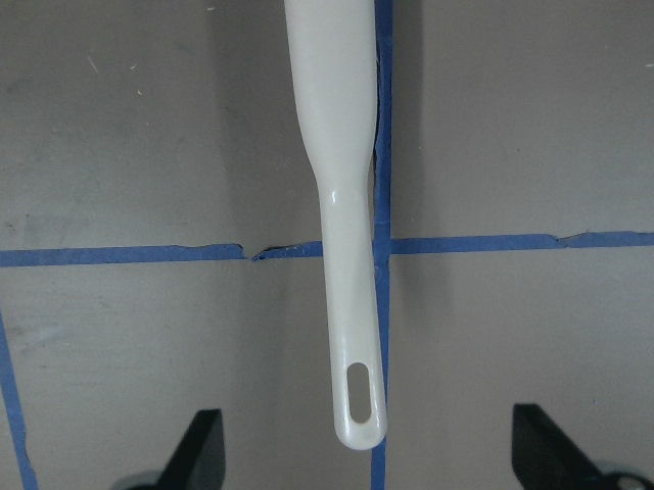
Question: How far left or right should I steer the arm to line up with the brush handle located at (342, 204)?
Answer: Left 0.6 centimetres.

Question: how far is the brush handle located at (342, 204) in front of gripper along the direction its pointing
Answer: Roughly 6.2 centimetres.

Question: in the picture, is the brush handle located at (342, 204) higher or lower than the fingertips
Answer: Higher.

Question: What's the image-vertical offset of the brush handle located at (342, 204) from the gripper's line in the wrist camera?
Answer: Up 7.1 centimetres.

